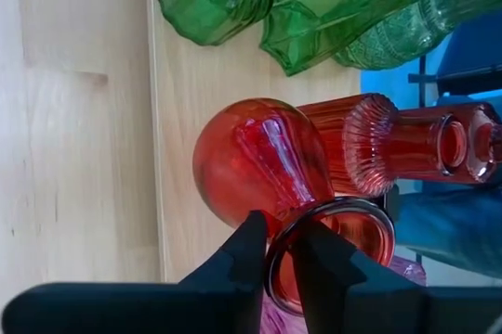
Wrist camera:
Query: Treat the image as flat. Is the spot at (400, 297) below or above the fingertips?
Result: The spot at (400, 297) appears below the fingertips in the image.
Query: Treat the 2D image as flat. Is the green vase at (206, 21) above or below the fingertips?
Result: In the 2D image, the green vase at (206, 21) is above the fingertips.
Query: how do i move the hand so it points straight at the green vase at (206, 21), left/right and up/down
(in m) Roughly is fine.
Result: About 0.03 m to the left and 0.08 m up.
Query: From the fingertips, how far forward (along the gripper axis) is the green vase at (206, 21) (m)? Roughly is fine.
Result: The green vase at (206, 21) is 0.10 m ahead.
